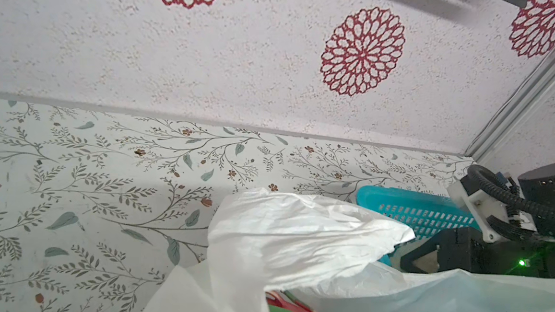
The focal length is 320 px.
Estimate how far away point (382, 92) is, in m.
0.695
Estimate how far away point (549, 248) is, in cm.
30.2
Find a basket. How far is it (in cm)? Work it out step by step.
Pixel: (427, 212)
Endpoints: (413, 231), (420, 193)
Size in pixels = sqrt((420 - 413)**2 + (231 - 193)**2) = 39 px
True size ~ 5.6 cm
Distance from the camera = focal length * true size / size in pixels = 320 * 5.6 / 39 = 45.9 cm
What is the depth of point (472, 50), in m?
0.676
